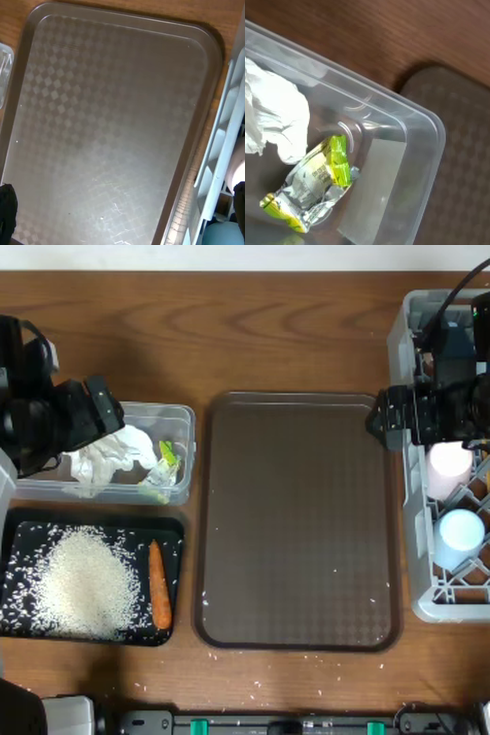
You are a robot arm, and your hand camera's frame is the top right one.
Pick the nearer of the surface at (468, 8) and the surface at (374, 15).
[A] the surface at (468, 8)
[B] the surface at (374, 15)

[B]

Pick the nearer of the surface at (452, 95) and the surface at (357, 227).
[A] the surface at (452, 95)
[B] the surface at (357, 227)

[B]

Could you estimate how far the surface at (318, 105) is from the camera?
[A] 592 millimeters
[B] 297 millimeters
[C] 149 millimeters

[B]

What's the camera's distance to the surface at (287, 215)?
[A] 121 millimeters
[B] 265 millimeters

[B]

distance camera the surface at (256, 221)
[A] 468 millimeters
[B] 270 millimeters

[B]

Let me check the distance from the surface at (318, 105) to the surface at (256, 221).
[A] 190 millimeters
[B] 115 millimeters
[C] 314 millimeters
[D] 69 millimeters

[B]

Judging from the image, how far is the surface at (452, 95) from the surface at (357, 227)?
[A] 799 millimeters
[B] 483 millimeters
[C] 177 millimeters
[D] 292 millimeters

[C]

